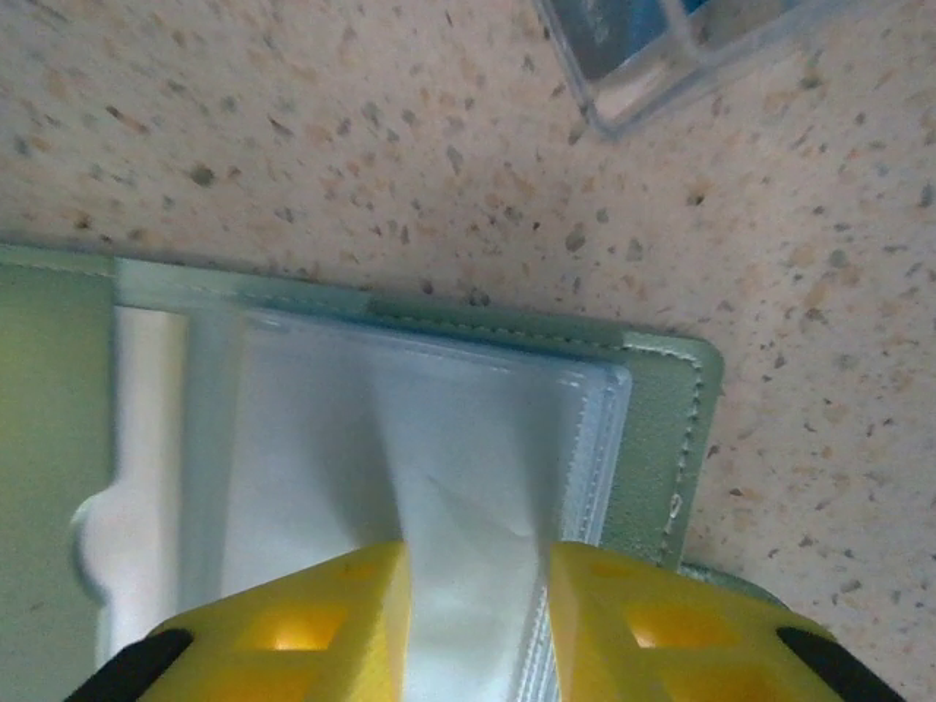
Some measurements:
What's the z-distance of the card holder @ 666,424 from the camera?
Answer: 99 mm
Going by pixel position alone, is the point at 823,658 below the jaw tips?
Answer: yes
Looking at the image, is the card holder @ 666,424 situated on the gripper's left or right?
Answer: right
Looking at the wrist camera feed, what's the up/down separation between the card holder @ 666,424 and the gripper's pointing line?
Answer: up 18 mm
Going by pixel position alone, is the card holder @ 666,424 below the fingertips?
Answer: no
